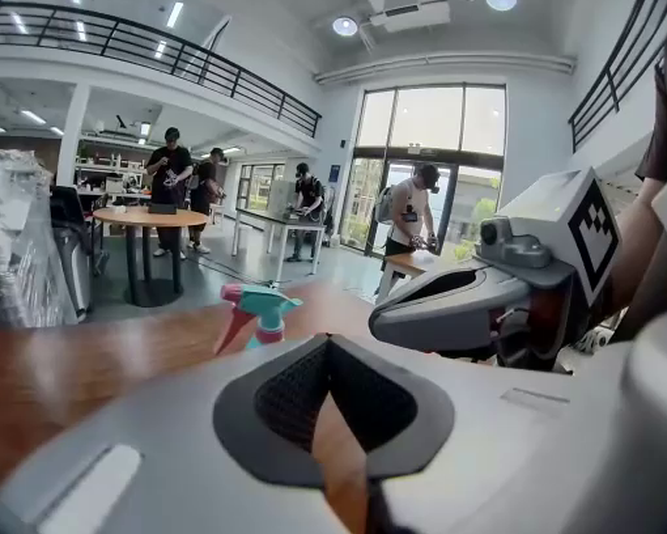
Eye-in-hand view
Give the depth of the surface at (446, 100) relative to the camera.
3.038 m
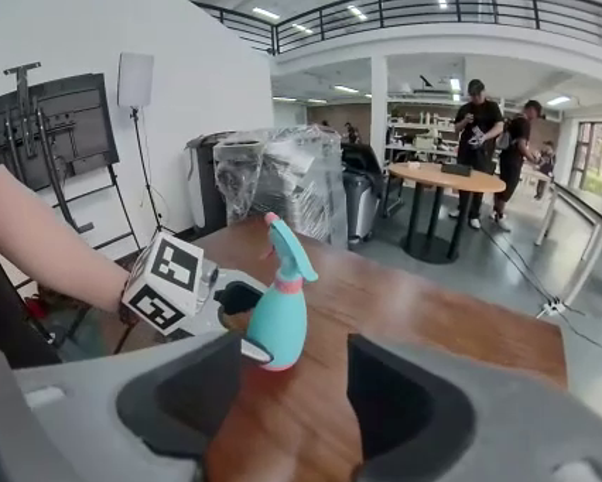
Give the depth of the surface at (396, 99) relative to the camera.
3.027 m
